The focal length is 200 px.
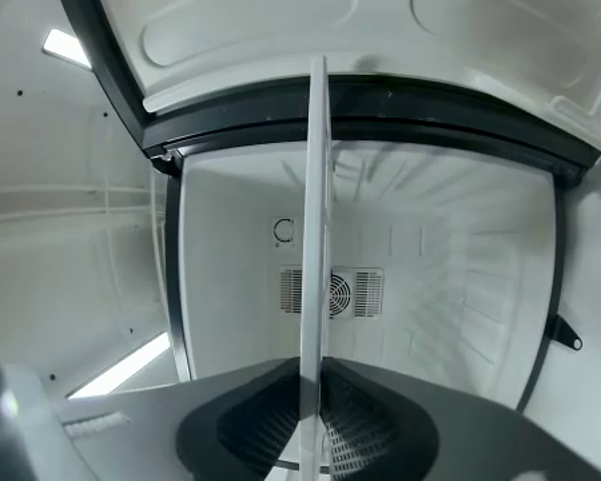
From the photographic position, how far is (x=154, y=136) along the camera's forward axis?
0.528ft

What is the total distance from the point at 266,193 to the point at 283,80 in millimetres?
202

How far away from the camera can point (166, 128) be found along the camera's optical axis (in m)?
0.156

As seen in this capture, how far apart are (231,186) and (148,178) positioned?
3.151 meters

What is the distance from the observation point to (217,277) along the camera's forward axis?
259 millimetres

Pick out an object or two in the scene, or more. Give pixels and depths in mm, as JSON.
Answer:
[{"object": "shelf", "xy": [315, 259], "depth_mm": 97}]

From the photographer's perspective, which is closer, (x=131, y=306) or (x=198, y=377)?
(x=198, y=377)

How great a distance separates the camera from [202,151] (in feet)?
0.656

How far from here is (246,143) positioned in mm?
186

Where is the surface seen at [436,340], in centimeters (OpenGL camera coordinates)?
(27.4, -19.7, -32.5)

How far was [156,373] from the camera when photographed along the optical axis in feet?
6.958

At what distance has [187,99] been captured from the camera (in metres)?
0.133

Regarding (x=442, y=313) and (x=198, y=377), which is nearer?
(x=198, y=377)

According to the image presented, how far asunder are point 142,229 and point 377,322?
2.995 m

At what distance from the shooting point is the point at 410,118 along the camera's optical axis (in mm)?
125

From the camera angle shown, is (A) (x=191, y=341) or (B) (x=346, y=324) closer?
(A) (x=191, y=341)

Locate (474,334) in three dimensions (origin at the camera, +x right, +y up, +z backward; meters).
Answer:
(0.305, -0.159, -0.256)

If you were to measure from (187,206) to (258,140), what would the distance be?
0.106 metres
